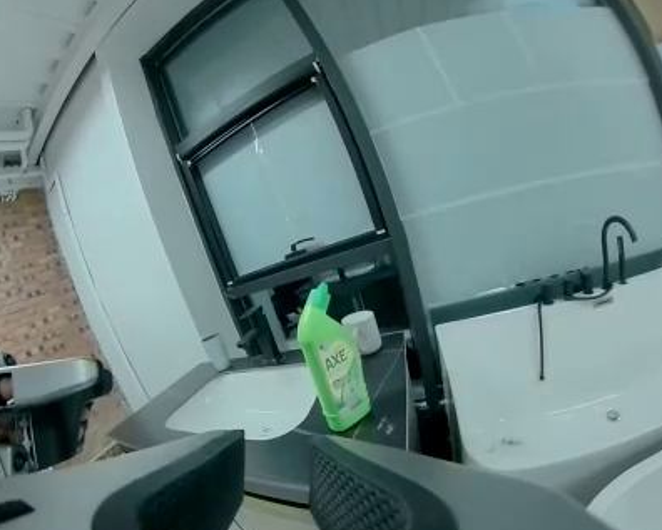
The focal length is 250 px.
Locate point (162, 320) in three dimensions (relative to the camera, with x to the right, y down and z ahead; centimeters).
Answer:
(-88.6, 27.1, 112.4)

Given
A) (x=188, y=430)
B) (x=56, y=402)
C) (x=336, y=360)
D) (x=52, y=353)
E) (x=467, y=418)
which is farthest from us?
(x=52, y=353)

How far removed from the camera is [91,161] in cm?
107.9

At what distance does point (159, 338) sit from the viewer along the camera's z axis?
3.826 feet

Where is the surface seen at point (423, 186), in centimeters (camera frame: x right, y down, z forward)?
(39.8, -33.9, 108.4)

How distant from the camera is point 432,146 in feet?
3.424

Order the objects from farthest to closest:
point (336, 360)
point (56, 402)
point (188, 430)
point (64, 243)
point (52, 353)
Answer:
point (64, 243), point (52, 353), point (188, 430), point (336, 360), point (56, 402)

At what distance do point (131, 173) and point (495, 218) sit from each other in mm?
1674

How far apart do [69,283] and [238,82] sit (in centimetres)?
195.3

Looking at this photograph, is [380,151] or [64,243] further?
[64,243]

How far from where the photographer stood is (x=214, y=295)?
1.255 metres

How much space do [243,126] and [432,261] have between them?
3.584ft

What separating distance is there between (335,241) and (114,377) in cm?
208.8

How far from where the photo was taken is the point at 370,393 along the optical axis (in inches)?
17.61

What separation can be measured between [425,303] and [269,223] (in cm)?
85.0

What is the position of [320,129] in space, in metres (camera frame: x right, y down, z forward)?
(-0.033, -0.618, 1.119)

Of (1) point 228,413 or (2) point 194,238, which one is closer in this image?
(1) point 228,413

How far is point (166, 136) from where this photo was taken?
3.984 feet

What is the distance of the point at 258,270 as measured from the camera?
130.2cm

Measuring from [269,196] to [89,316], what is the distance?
1.764m

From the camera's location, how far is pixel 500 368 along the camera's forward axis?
25.80 inches

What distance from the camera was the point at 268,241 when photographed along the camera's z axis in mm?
1283

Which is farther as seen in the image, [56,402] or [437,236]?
[437,236]
